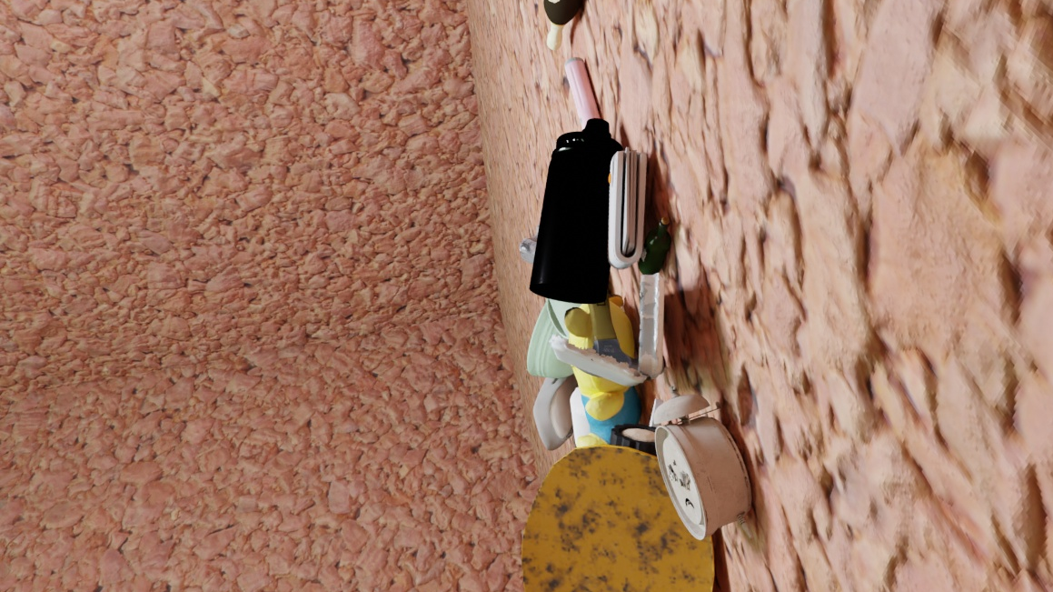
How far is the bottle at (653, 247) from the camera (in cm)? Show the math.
Edge pixels: (666, 220), (647, 275)
Actual size parallel to the image plane ≈ 5.8 cm
Size in pixels = √((666 − 647)² + (275 − 220)²) = 58 px
Focal length ≈ 830 px
Distance = focal length × actual size / size in pixels = 830 × 5.8 / 58 = 83.0 cm
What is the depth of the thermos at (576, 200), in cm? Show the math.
Edge pixels: (592, 119), (572, 303)
Actual size parallel to the image plane ≈ 20.8 cm
Size in pixels = √((592 − 572)² + (303 − 119)²) = 185 px
Distance = focal length × actual size / size in pixels = 830 × 20.8 / 185 = 93.3 cm
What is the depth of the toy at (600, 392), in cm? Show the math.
Edge pixels: (586, 305), (599, 439)
Actual size parallel to the image plane ≈ 17.2 cm
Size in pixels = √((599 − 586)² + (439 − 305)²) = 135 px
Distance = focal length × actual size / size in pixels = 830 × 17.2 / 135 = 105.7 cm
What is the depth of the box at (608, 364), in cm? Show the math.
Edge pixels: (550, 339), (663, 338)
Actual size parallel to the image plane ≈ 11.1 cm
Size in pixels = √((663 − 550)² + (339 − 338)²) = 113 px
Distance = focal length × actual size / size in pixels = 830 × 11.1 / 113 = 81.5 cm
